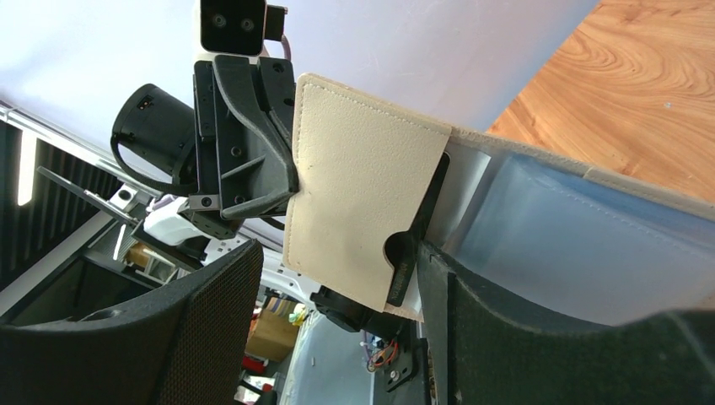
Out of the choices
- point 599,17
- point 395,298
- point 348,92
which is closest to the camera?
point 348,92

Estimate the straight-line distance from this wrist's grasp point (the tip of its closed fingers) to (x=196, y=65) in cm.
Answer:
15.8

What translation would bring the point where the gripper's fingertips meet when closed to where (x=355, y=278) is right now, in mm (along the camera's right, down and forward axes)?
(7, 14, 8)

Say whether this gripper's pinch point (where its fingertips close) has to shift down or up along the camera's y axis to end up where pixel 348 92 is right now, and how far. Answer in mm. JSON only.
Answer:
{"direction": "up", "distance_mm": 57}

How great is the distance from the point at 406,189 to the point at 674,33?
17.66 inches

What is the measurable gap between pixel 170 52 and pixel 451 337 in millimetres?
769

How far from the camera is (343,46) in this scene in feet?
2.161

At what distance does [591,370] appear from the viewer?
0.045 meters

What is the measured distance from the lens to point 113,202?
0.829m

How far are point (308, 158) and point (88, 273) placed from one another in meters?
5.436

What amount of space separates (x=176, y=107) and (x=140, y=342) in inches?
10.42

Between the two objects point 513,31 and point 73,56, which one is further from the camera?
point 73,56

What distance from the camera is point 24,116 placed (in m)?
0.803

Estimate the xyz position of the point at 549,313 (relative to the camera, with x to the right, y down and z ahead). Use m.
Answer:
(0.041, 0.024, 0.075)

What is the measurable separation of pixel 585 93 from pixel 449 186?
45.4 cm

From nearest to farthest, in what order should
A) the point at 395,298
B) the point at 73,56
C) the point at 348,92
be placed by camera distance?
the point at 348,92, the point at 395,298, the point at 73,56

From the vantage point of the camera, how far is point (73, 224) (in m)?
4.168

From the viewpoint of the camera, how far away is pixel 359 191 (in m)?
0.138

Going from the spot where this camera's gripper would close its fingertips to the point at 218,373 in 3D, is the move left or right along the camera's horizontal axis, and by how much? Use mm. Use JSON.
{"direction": "left", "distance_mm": 31}

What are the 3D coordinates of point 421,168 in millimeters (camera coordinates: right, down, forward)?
(23, -11, 124)

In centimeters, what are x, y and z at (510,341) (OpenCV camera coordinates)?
(2.6, 2.3, 6.0)

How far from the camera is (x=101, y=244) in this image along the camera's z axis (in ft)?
14.747

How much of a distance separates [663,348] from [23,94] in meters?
1.083

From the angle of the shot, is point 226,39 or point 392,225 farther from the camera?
point 226,39

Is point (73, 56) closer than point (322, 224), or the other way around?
point (322, 224)

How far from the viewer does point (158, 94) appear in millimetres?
282

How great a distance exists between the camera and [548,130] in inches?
19.71
